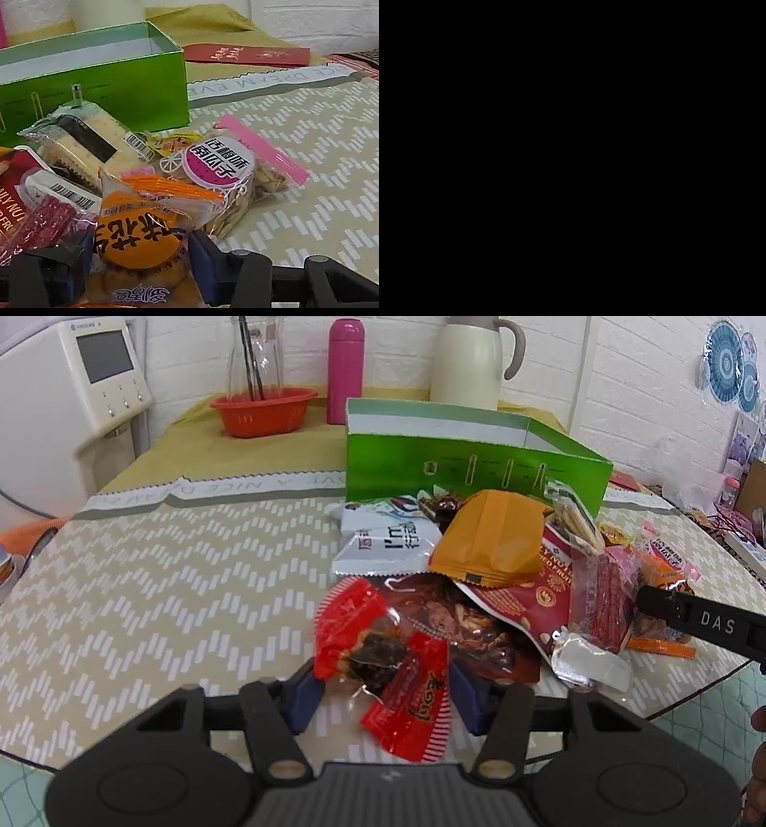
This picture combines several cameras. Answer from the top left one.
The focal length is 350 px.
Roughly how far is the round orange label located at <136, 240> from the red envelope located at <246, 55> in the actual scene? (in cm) approximately 45.3 centimetres
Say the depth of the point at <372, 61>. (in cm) approximately 71.8 centimetres
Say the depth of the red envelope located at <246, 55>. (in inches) approximately 20.8 inches
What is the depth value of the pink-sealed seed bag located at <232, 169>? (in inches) approximately 7.9 inches
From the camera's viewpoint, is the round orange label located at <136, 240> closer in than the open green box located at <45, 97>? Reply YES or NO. YES
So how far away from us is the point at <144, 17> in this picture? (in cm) approximately 61.5 centimetres
